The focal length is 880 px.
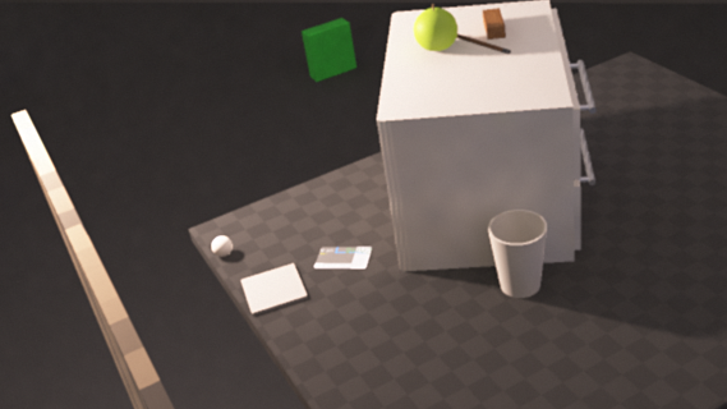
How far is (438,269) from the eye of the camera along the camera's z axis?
1.399 m

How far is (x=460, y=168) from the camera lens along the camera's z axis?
1286 millimetres

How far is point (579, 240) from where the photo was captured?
1.361 metres

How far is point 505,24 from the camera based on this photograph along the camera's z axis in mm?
1461

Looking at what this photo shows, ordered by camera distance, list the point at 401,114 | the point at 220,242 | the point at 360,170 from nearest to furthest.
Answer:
the point at 401,114, the point at 220,242, the point at 360,170

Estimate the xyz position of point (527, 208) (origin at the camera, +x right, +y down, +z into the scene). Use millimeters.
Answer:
(246, 7, 1318)

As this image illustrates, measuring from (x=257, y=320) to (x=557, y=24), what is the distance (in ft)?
2.260

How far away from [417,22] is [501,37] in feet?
0.474

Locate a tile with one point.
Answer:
[274,289]

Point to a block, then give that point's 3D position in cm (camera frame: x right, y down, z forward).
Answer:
(493, 23), at (21.2, -29.4, 142.1)

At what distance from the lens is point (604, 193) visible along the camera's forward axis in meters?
1.501

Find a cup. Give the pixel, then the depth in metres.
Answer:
[523, 257], 1.260 metres

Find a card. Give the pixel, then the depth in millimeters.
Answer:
(343, 257), 1459 millimeters

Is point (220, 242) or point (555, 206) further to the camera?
point (220, 242)

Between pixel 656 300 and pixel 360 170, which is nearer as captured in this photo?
pixel 656 300

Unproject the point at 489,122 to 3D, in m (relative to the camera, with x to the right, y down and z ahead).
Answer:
(0.179, -0.117, 1.237)

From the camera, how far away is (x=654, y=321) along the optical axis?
1.235 metres

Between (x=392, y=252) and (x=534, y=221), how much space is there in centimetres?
26.0

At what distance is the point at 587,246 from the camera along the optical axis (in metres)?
1.393

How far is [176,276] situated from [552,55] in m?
1.739

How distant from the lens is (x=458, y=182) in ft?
4.267
